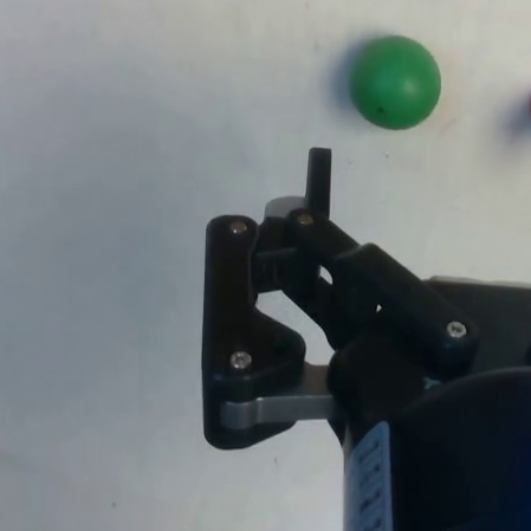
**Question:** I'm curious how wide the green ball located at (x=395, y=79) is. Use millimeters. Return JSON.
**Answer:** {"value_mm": 42}

